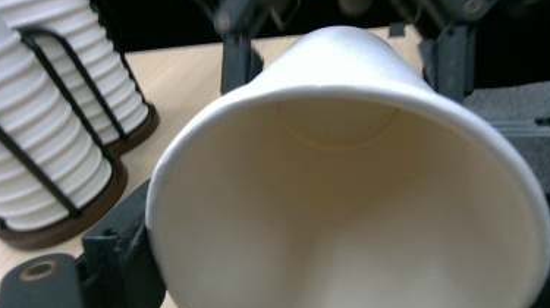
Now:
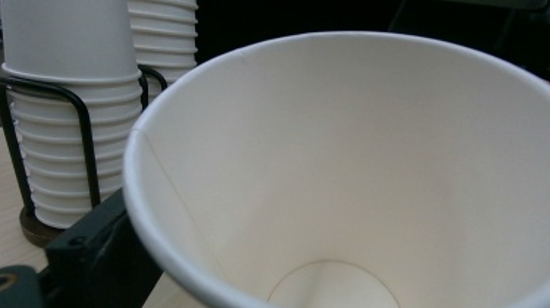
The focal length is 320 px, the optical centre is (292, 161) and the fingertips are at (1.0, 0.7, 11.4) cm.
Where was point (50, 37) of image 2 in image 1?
out of view
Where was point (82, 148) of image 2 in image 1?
[0, 142]
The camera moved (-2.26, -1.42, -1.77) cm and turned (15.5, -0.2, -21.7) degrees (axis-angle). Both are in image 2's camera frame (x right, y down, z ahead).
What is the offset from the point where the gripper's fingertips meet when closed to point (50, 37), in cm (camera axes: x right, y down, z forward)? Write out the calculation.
In image 1: out of view, so can't triangulate
Estimated depth ≈ 20.3 cm
Right of the camera ≈ -15.5 cm
Down from the camera ≈ -8.0 cm
From the fingertips = (right, down, depth) - fingertips = (-15.5, -8.0, 20.3) - (1.0, 0.7, 11.4) = (-16.5, -8.7, 8.9) cm
If I closed now, would that point be between the fingertips? no
